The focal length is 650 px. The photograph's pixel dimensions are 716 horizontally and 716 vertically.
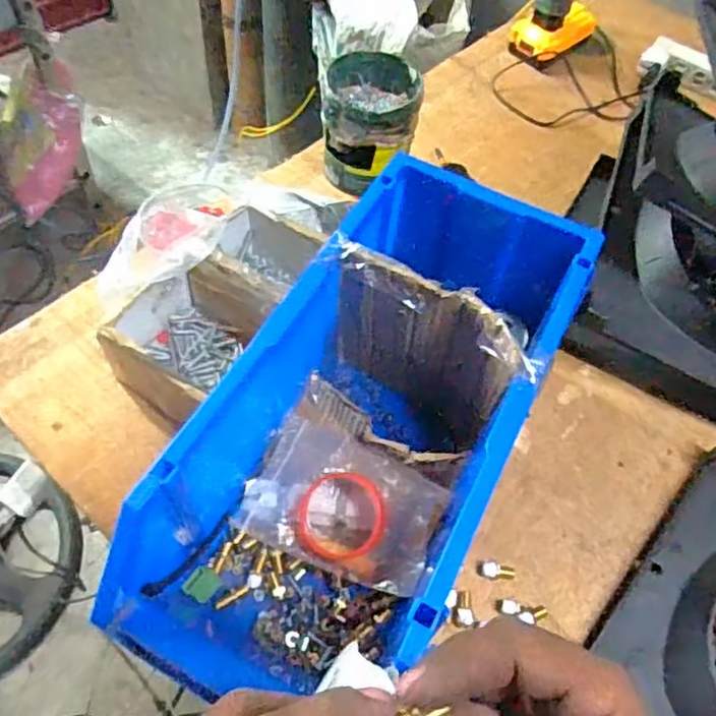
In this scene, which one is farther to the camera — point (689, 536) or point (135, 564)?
point (689, 536)

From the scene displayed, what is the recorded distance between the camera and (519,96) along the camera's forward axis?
0.96 m

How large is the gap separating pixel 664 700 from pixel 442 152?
25.50 inches

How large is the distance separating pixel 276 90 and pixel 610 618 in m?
1.54

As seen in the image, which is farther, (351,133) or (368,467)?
(351,133)

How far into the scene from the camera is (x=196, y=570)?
0.52 m

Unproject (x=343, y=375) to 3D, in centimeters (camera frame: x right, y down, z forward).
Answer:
(-1.4, 1.7, 62.5)

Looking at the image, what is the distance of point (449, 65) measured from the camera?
38.44 inches

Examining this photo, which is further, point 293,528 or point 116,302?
point 116,302

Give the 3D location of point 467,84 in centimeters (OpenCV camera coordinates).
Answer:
(15.9, -39.8, 94.4)

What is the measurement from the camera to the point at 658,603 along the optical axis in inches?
21.19

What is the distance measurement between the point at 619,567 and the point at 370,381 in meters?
0.28

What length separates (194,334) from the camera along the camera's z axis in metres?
0.67

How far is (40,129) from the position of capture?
1.48m

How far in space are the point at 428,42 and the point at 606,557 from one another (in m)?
0.88

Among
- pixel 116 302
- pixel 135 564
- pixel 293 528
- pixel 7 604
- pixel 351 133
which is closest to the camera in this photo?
pixel 135 564

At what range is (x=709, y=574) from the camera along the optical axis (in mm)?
537

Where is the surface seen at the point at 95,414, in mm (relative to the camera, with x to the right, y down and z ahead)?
(-250, 54, 616)

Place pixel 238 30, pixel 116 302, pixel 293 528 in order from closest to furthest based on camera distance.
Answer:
pixel 293 528, pixel 116 302, pixel 238 30

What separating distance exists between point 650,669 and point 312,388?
0.35 m

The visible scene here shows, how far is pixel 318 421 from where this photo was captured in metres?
0.57

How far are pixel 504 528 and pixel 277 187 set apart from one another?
473mm

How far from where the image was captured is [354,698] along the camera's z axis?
0.687ft
